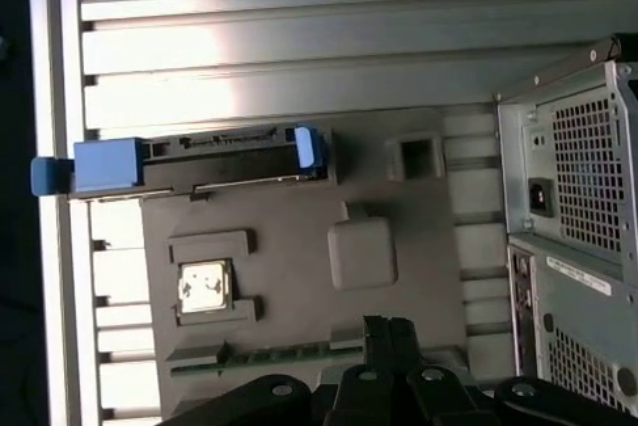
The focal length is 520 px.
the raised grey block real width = 28 mm
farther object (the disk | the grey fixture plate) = The grey fixture plate
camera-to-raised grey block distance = 228 mm
